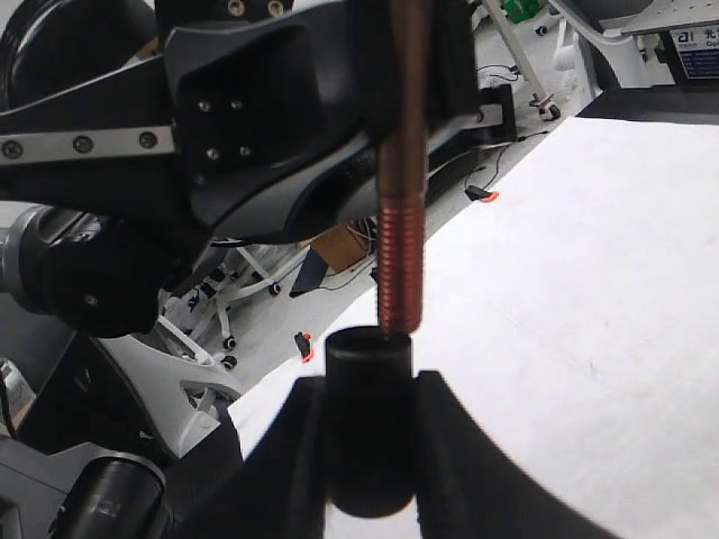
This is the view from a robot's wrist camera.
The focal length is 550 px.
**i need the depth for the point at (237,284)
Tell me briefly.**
About 3.129 m.

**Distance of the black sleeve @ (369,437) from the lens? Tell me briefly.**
I'd estimate 0.102 m.

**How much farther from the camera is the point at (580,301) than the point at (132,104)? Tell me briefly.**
Roughly 0.332 m farther from the camera.

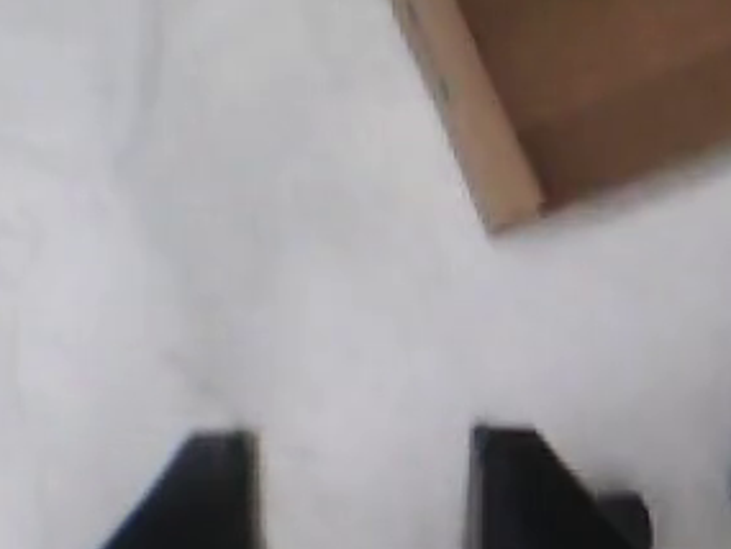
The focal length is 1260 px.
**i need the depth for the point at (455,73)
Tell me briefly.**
About 0.304 m.

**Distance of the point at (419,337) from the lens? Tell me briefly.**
I'd estimate 0.341 m.

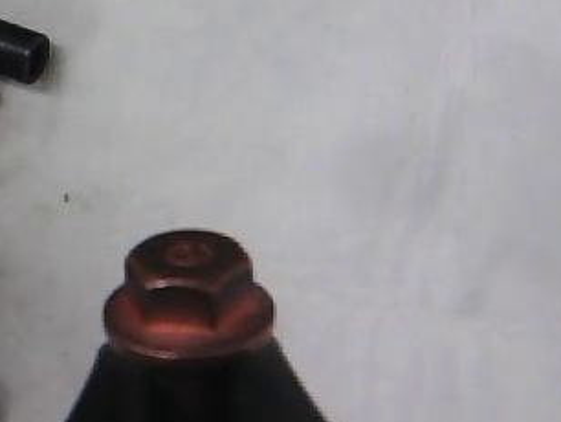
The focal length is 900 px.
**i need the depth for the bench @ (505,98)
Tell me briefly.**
About 0.287 m.

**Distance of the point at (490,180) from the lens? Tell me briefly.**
I'd estimate 0.285 m.

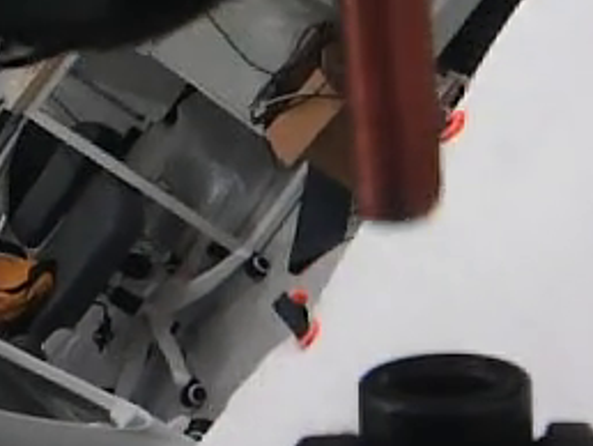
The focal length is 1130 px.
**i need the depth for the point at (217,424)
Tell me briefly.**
About 0.717 m.

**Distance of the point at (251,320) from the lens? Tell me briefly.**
I'd estimate 2.751 m.

